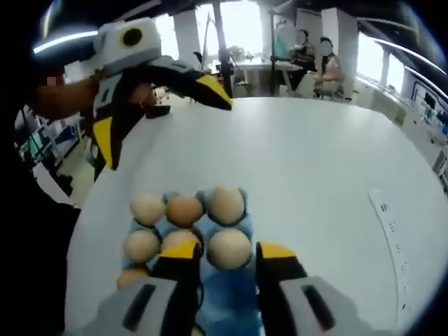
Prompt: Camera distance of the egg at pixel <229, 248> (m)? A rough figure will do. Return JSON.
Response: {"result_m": 0.09}

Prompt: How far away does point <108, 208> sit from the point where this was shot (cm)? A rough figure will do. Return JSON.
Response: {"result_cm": 18}

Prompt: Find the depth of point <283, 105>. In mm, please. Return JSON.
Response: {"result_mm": 337}

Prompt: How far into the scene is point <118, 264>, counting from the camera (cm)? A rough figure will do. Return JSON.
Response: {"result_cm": 13}

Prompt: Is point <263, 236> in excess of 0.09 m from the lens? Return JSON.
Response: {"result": true}

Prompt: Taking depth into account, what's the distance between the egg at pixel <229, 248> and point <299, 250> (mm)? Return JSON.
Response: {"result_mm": 93}

